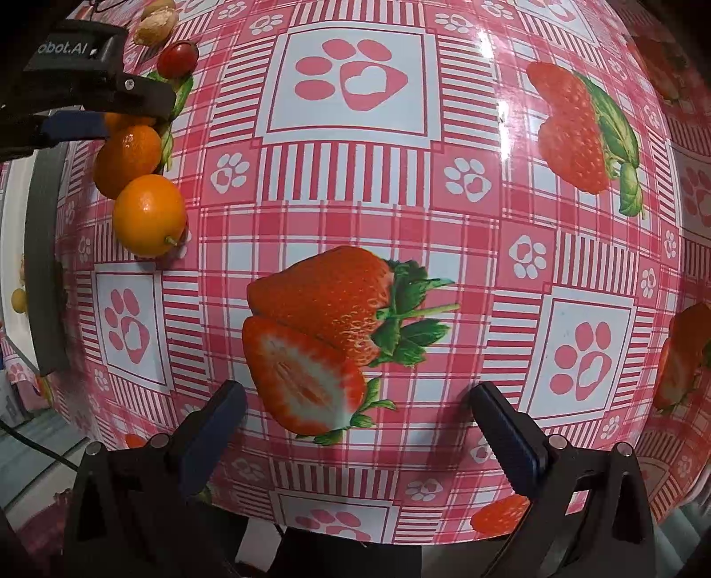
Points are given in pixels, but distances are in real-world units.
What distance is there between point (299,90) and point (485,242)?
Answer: 10.6 centimetres.
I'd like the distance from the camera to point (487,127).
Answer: 9.2 centimetres.
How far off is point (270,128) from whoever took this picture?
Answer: 9.8 centimetres.
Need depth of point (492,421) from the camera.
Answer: 8.5 centimetres.
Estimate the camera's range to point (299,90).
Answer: 9.3 centimetres.
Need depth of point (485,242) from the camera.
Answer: 10.3 centimetres.
